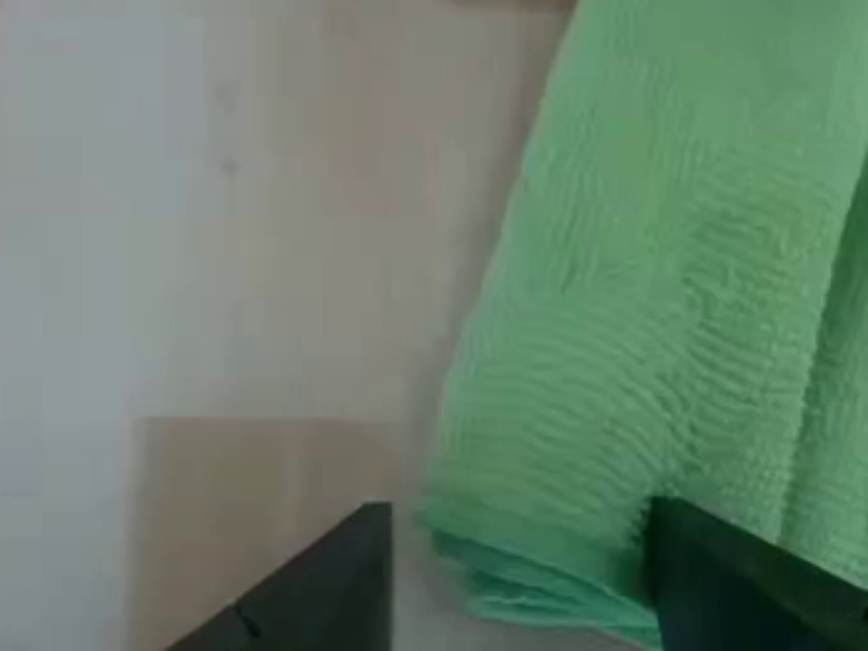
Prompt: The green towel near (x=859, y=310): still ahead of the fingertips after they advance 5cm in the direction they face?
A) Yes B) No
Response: B)

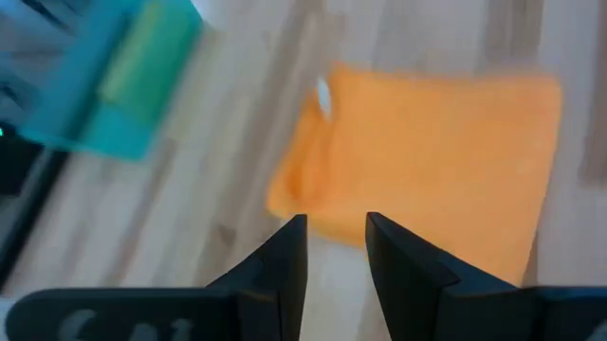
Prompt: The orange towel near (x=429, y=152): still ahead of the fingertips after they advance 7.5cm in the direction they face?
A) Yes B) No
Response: A)

